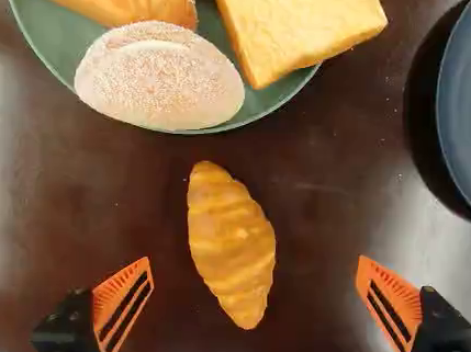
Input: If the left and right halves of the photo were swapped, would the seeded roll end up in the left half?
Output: no
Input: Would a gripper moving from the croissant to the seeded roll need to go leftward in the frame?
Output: yes
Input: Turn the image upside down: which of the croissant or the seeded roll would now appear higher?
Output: the croissant
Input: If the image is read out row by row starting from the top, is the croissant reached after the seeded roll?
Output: yes
